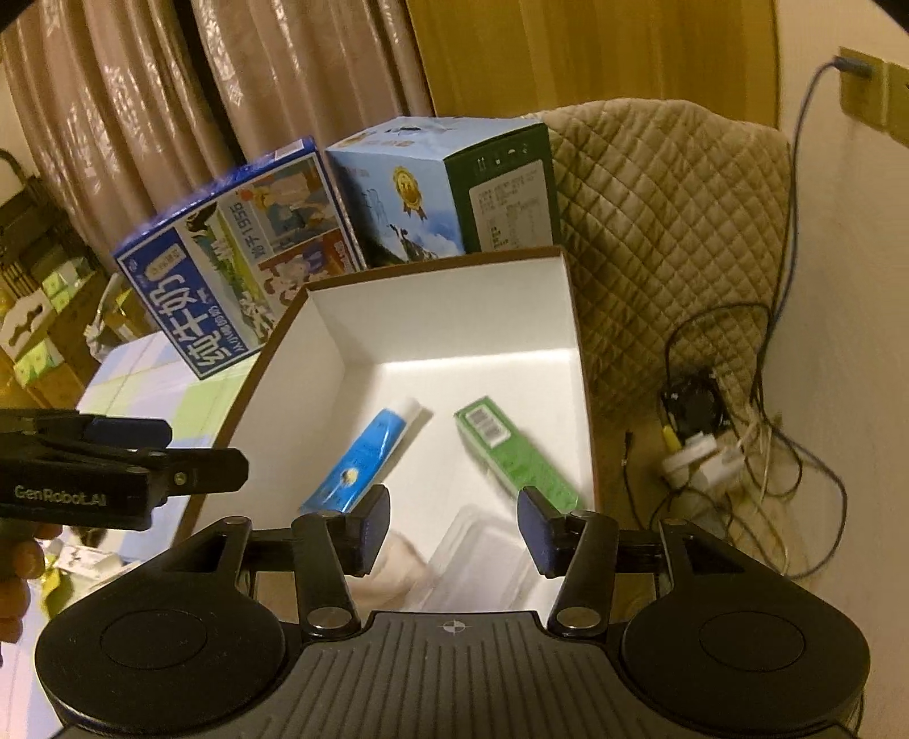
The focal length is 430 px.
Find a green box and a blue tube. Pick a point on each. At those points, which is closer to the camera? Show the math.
Green box: at (490, 435), depth: about 29.7 cm
Blue tube: at (358, 468), depth: about 36.0 cm
Depths: 29.7 < 36.0
Closer to the camera: green box
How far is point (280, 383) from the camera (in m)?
0.344
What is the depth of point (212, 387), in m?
0.516
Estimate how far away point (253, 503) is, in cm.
29.2
